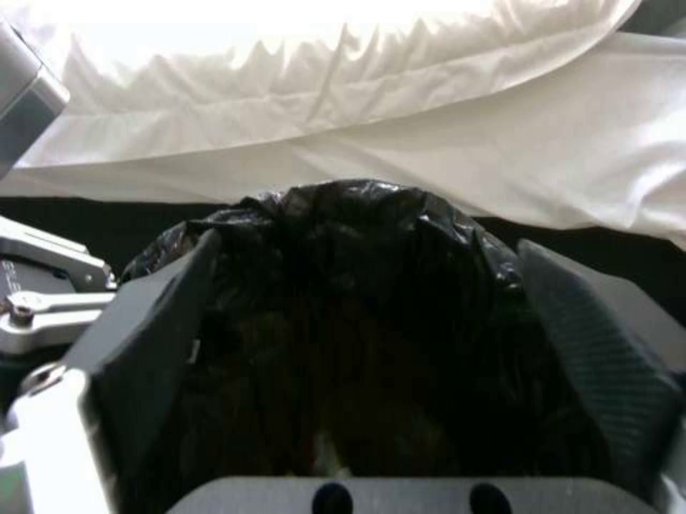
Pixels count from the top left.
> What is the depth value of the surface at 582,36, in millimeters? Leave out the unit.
416
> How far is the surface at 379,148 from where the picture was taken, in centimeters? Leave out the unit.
42.2
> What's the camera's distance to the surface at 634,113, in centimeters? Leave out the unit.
47.6
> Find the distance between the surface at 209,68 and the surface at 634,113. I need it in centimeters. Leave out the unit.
55.3
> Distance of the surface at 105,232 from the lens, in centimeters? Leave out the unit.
45.1
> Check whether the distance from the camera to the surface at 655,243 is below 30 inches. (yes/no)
yes
